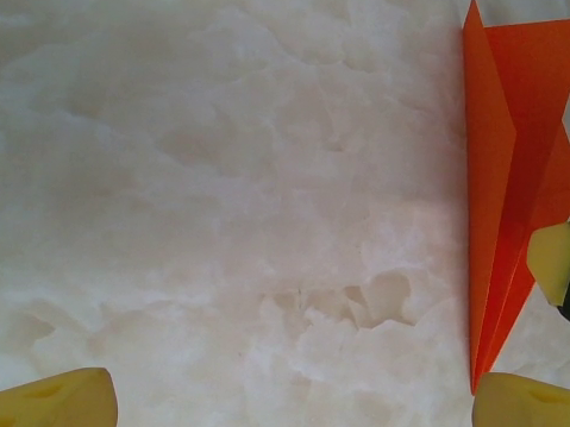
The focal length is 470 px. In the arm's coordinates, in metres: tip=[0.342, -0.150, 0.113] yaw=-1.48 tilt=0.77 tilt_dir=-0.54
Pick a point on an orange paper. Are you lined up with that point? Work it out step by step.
Orange paper: at (525, 179)
Where the gripper would land, going straight down: (164, 345)
Offset right in the image ≈ 0.169 m
Offset up in the image ≈ 0.078 m
Image right, in the arm's axes = (cos(yaw), sin(yaw)) = (cos(-1.48), sin(-1.48)) = (0.091, -0.996)
Image up, in the arm's axes = (-sin(yaw), cos(yaw)) = (0.996, 0.091)
Move = offset right * image right + offset up * image up = 0.169 * (0.091, -0.996) + 0.078 * (0.996, 0.091) = (0.093, -0.161) m
Goal = tip + move = (0.342, -0.150) + (0.093, -0.161) = (0.435, -0.311) m
Length of the move = sqrt(0.093^2 + (-0.161)^2) = 0.186 m
Lined up (within 0.02 m)? 0.186 >= 0.02, so no
